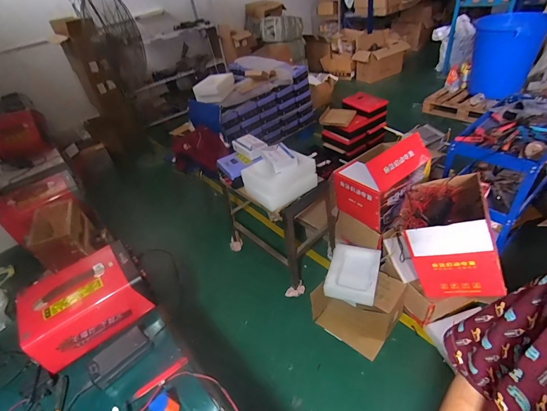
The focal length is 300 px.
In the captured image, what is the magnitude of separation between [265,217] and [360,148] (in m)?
0.891

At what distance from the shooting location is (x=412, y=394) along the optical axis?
50.75 inches

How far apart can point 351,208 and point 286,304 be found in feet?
2.042

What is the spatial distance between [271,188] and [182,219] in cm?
127.1

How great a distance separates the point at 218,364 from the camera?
1.315 m

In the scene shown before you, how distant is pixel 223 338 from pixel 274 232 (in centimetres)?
93.1

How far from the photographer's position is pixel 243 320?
1.513 m

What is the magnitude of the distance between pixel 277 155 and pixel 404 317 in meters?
1.039

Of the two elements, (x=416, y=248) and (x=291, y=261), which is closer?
(x=416, y=248)

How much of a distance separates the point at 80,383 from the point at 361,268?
1.149m

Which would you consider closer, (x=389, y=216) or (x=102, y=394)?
(x=102, y=394)

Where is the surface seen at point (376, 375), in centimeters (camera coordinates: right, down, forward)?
(45.7, 75.4, 135.1)

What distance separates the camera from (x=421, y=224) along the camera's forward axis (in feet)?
4.088

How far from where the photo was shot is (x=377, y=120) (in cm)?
219.4

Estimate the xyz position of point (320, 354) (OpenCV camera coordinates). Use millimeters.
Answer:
(224, 705, 1437)

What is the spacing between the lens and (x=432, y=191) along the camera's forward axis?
4.617ft

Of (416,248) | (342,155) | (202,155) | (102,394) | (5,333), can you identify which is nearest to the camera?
(102,394)

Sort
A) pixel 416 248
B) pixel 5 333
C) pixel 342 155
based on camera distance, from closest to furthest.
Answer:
pixel 5 333, pixel 416 248, pixel 342 155

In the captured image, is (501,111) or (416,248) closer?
(416,248)

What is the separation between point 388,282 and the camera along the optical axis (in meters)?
1.462

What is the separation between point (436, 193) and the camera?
1402mm

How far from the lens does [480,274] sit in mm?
1209

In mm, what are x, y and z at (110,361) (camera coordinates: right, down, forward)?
(-422, 402, 785)
